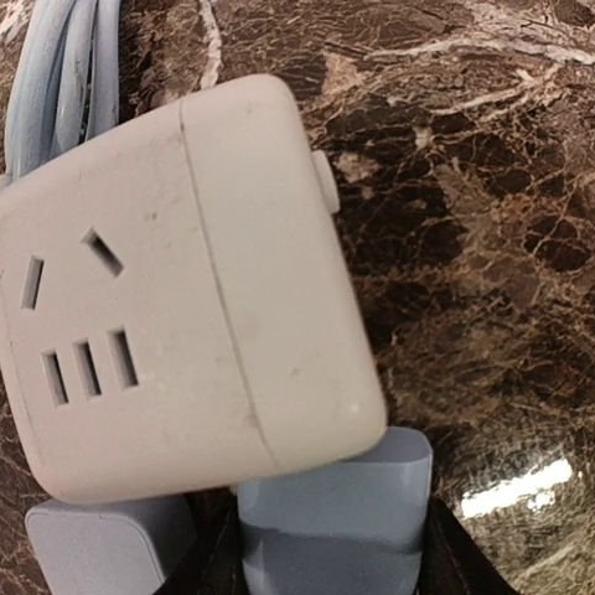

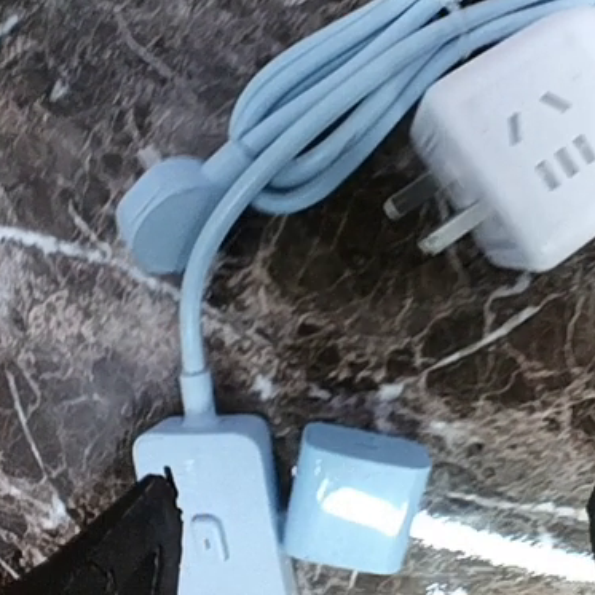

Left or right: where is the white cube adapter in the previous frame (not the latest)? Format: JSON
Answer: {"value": "left"}
